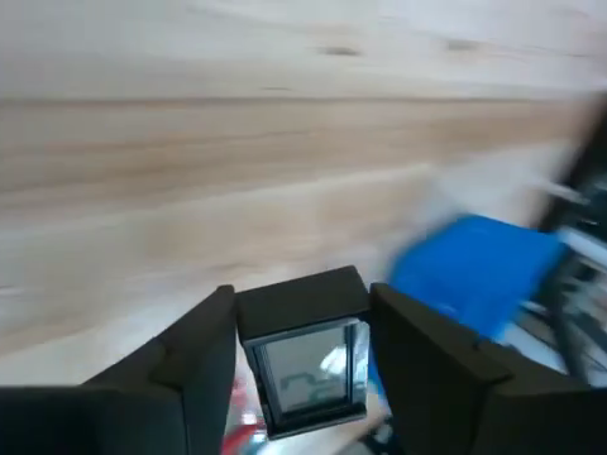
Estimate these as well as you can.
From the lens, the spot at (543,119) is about 0.309m away.
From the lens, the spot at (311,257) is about 0.202m away.
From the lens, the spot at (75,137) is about 0.098m away.
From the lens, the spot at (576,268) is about 0.487m away.
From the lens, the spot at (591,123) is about 0.398m away.
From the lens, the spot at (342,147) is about 0.171m away.
